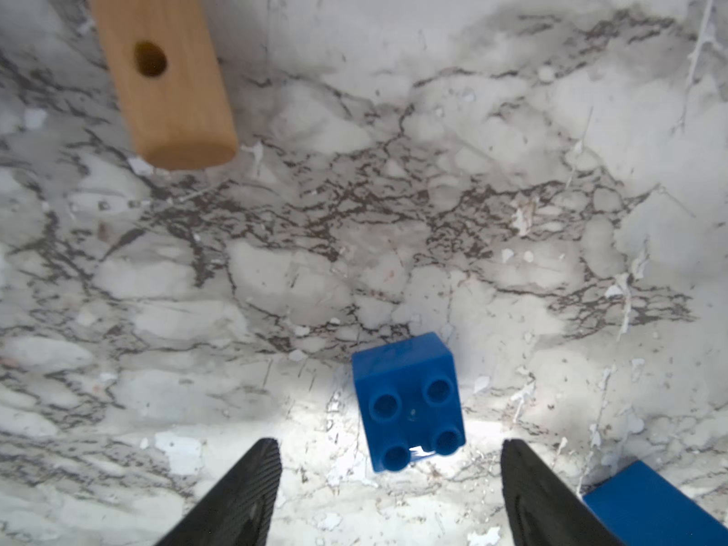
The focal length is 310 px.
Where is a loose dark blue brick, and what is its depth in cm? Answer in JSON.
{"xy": [407, 401], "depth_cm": 9.2}
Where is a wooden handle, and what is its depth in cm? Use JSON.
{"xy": [166, 80], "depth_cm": 6.7}
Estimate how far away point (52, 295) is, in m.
0.094
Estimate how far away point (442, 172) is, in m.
0.107
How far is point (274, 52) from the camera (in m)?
0.093
